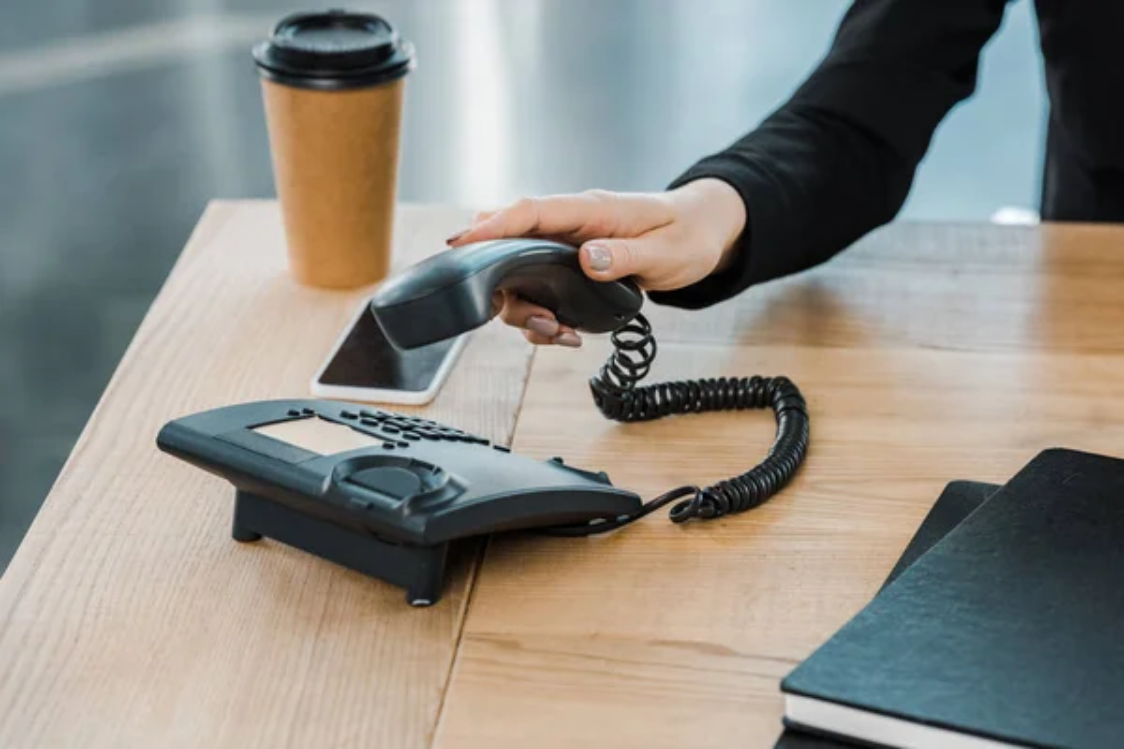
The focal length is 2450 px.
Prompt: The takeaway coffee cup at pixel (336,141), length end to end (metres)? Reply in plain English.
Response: close to 0.16 meters

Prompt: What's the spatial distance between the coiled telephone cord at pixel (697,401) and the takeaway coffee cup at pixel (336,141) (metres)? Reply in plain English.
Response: 0.27 meters

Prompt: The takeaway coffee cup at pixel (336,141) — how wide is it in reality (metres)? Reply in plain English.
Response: Around 0.07 meters across.

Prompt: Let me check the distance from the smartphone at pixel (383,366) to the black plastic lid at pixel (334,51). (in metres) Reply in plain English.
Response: 0.18 meters or so.

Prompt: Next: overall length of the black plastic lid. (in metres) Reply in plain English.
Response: Roughly 0.09 meters.

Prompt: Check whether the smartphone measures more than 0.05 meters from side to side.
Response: yes

